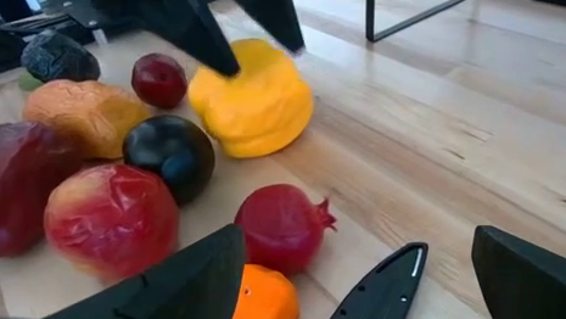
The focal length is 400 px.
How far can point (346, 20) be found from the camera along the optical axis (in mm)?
478

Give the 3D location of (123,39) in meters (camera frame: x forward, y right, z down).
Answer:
(0.519, -0.196, -0.149)

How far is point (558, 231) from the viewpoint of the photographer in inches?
8.00

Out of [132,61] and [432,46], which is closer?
[432,46]

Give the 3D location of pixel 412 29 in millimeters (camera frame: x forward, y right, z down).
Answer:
(433, 144, -144)

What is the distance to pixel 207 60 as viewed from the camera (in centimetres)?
22.7

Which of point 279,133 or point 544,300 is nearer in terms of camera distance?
point 544,300

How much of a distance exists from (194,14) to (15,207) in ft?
0.49

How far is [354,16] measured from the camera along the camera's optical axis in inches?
19.08

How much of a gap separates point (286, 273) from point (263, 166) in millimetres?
105

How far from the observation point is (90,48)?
0.51 m

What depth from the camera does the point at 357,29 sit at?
452 mm

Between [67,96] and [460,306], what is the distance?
293 millimetres

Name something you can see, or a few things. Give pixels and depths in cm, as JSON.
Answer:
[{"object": "yellow fruit", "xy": [252, 99], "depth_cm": 25.9}]

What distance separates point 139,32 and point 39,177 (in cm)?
33.2

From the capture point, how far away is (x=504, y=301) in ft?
0.28

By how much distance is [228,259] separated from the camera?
0.303ft

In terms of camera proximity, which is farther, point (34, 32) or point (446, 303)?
point (34, 32)
